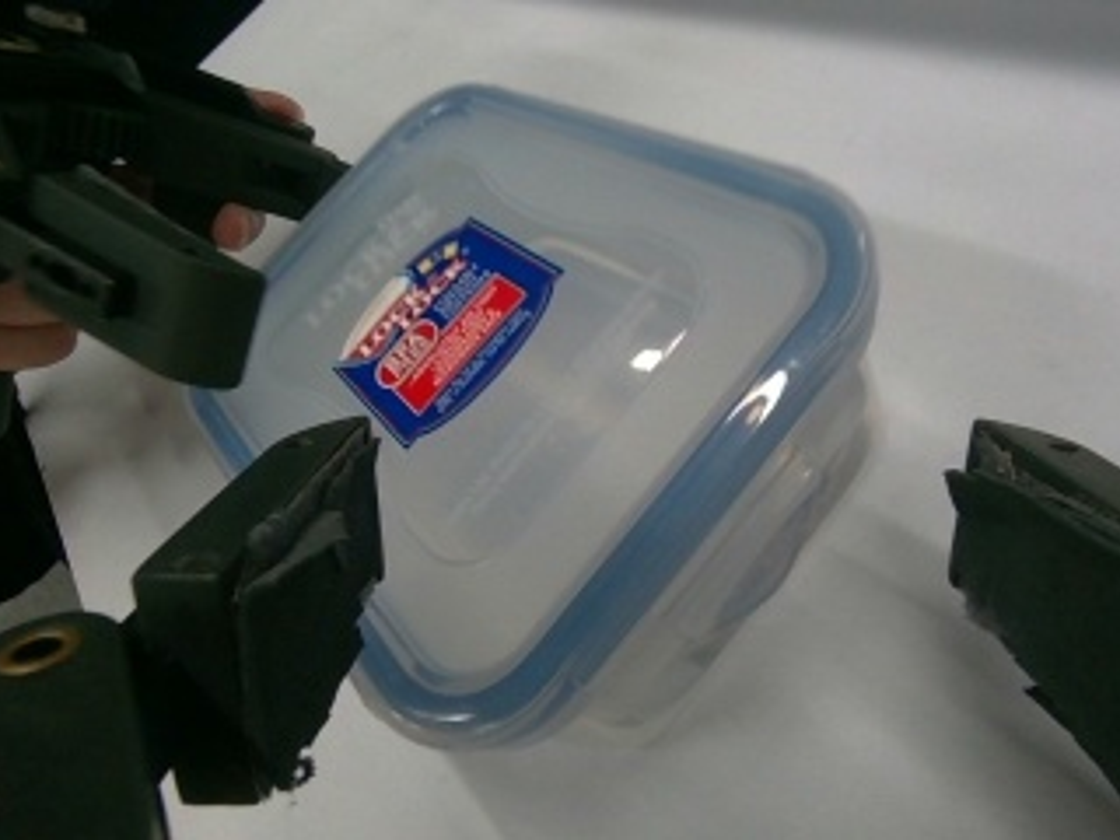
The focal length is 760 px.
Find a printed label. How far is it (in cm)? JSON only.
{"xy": [439, 334], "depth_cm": 12.5}
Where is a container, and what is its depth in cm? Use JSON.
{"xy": [572, 288], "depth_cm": 11.6}
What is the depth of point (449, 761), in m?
0.146
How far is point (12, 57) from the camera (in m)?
0.162
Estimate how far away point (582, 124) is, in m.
0.135
